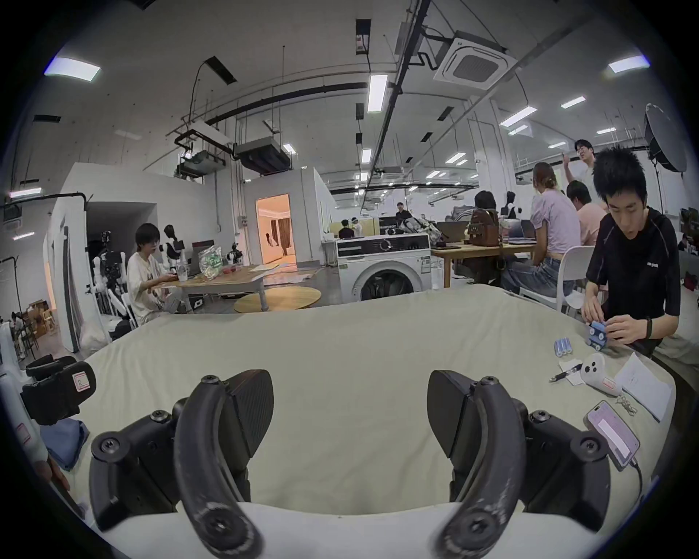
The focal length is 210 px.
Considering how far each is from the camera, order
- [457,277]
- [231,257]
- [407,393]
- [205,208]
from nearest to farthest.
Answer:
[407,393] → [457,277] → [231,257] → [205,208]

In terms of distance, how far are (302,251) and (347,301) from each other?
202.55 inches

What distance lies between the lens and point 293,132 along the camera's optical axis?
590.9cm

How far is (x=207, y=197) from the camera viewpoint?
4870 mm

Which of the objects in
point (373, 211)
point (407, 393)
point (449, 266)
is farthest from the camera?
point (373, 211)

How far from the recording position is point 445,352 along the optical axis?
47.0 cm

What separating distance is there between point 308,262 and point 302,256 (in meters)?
0.277

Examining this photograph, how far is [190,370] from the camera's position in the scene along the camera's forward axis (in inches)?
17.68

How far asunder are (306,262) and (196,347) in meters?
5.741

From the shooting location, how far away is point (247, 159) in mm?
4343

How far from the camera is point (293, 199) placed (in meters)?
5.837

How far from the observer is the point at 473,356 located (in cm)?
42.8

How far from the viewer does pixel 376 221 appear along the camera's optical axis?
23.608ft

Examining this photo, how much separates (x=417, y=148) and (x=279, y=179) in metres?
5.589

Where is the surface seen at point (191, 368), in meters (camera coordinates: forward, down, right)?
(0.457, 0.263, -0.466)

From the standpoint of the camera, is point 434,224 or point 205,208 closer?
point 434,224

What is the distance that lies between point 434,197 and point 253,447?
8.586 meters

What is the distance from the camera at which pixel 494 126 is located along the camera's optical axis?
13.893ft

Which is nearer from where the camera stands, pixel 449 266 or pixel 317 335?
pixel 317 335

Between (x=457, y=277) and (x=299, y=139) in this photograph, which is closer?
(x=457, y=277)

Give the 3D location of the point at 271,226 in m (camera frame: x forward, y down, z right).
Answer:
(6.263, -1.733, -2.535)

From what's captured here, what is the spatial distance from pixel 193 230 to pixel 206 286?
4838mm

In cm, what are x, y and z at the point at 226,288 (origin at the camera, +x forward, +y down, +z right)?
(113.6, 5.4, -75.8)
